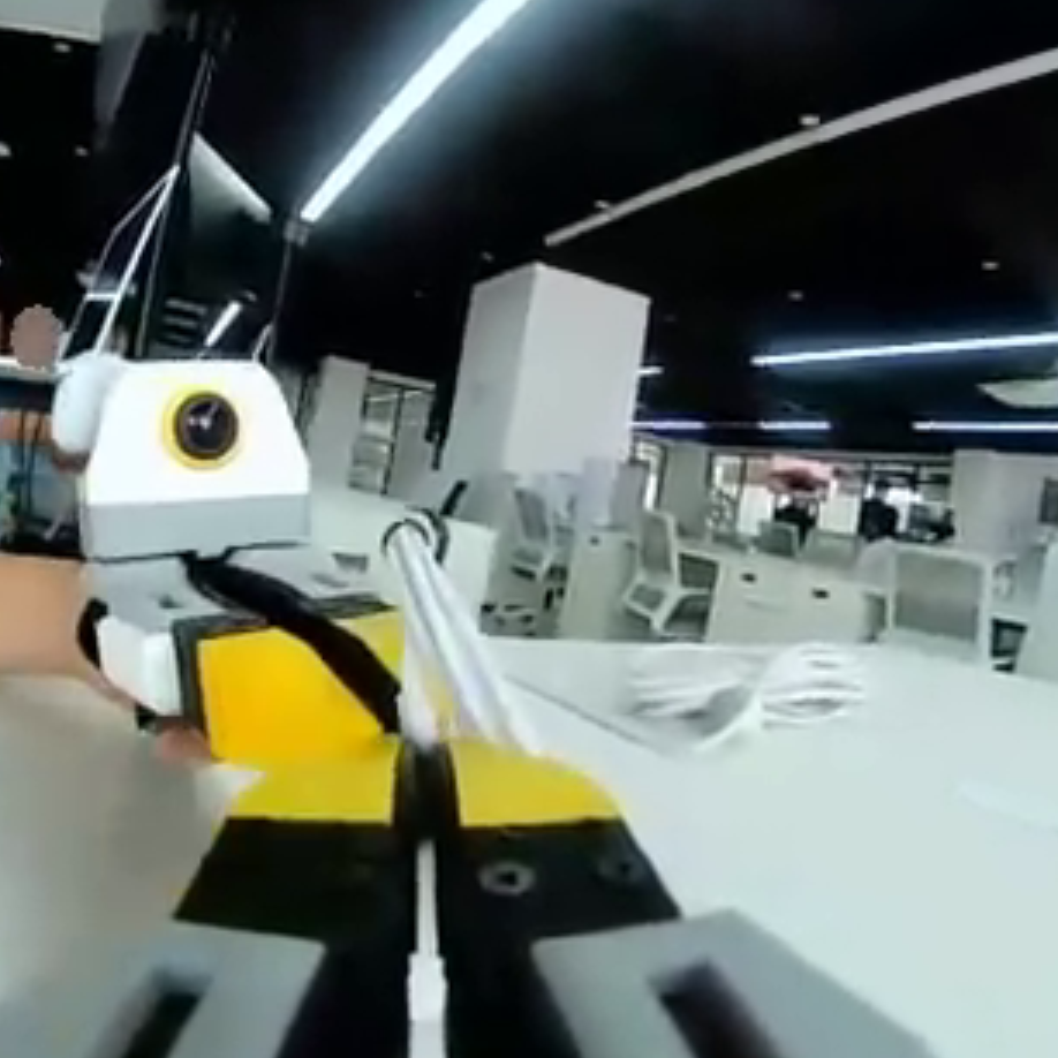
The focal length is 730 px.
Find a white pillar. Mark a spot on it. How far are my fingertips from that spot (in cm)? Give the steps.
Where the fingertips would meet: pixel (490, 728), depth ≈ 12.8 cm
White pillar: pixel (551, 337), depth ≈ 507.9 cm
Ahead = object depth - fingertip depth = 507.9 - 12.8 = 495.1 cm
Right of the fingertips ≈ 84.9 cm
Down from the fingertips ≈ -71.8 cm
Total distance = √(ahead² + right² + down²) = √(495.1² + 84.9² + (-71.8)²) = 507.4 cm
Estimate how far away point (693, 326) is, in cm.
543.7
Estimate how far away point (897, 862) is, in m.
0.240
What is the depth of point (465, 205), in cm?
471.4
